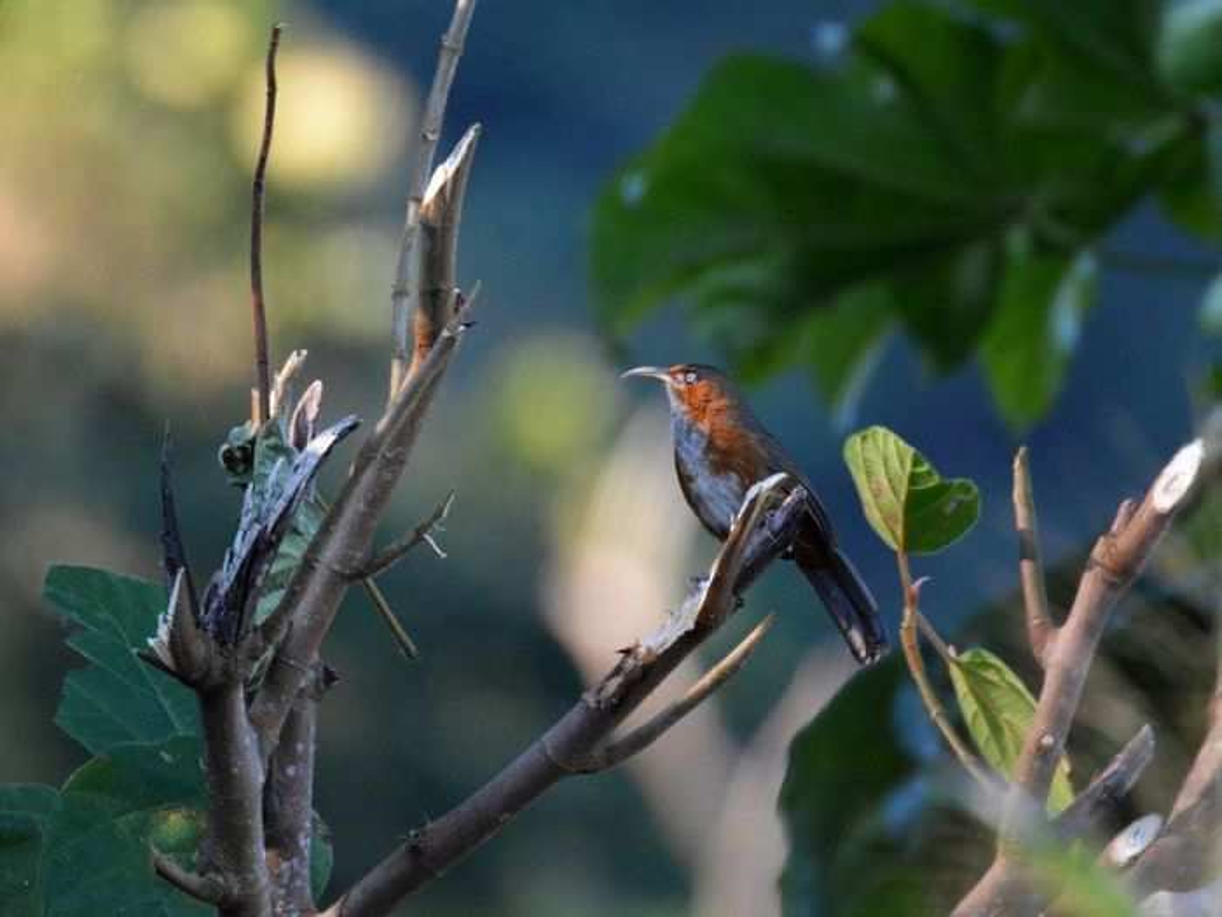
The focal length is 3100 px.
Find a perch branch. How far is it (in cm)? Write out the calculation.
Position in the image: (583, 713)
Edge pixels: (332, 916), (803, 496)
Span in the image = √((803 - 332)² + (916 - 496)²) = 631 px
Physical span ≈ 36.5 cm
Distance = focal length · physical span / span in the image = 3100 · 36.5 / 631 = 179.3 cm
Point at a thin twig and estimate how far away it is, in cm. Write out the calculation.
Position in the image: (257, 233)
Edge pixels: (257, 425), (278, 23)
Span in the image = √((278 - 257)² + (425 - 23)²) = 403 px
Physical span ≈ 24.9 cm
Distance = focal length · physical span / span in the image = 3100 · 24.9 / 403 = 191.5 cm
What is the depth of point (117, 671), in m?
1.975
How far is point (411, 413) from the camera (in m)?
1.850
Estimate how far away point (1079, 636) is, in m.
1.862
